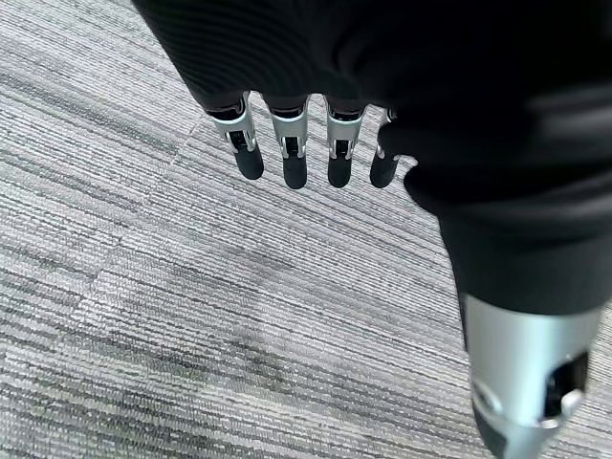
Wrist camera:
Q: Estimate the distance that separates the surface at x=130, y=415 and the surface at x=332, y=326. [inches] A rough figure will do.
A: It comes to 7 inches.
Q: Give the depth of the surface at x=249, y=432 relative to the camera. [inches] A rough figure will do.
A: Estimated at 10 inches.
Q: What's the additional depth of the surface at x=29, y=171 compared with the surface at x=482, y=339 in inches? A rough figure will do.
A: Around 8 inches deeper.
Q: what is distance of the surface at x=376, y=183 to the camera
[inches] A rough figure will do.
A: It's 8 inches away.
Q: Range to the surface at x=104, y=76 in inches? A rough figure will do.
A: Its depth is about 14 inches.
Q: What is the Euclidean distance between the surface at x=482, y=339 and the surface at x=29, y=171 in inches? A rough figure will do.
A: roughly 14 inches
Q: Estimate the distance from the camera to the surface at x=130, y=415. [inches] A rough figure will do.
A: Maybe 9 inches.
